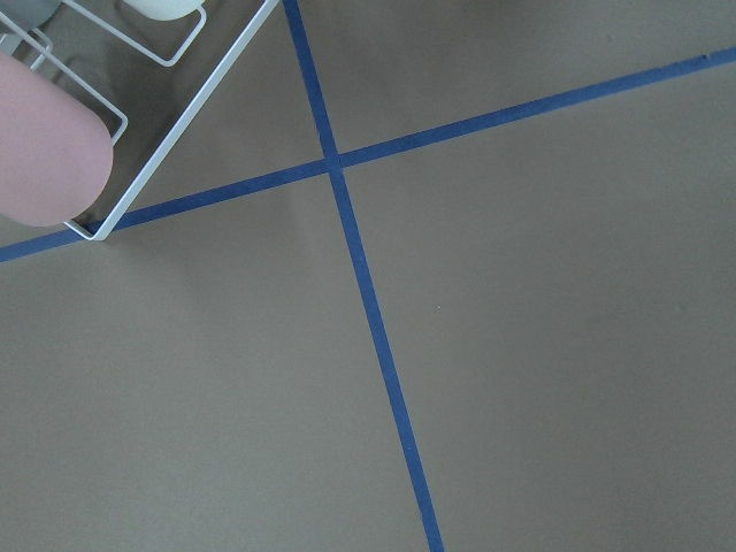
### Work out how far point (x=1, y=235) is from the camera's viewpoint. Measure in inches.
14.7 inches

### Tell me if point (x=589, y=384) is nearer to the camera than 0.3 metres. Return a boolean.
False

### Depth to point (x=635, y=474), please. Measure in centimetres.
37.5 centimetres

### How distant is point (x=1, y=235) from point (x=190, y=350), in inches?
6.1 inches

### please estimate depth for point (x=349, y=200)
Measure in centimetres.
37.0 centimetres

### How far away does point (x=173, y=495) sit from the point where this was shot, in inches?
14.9 inches

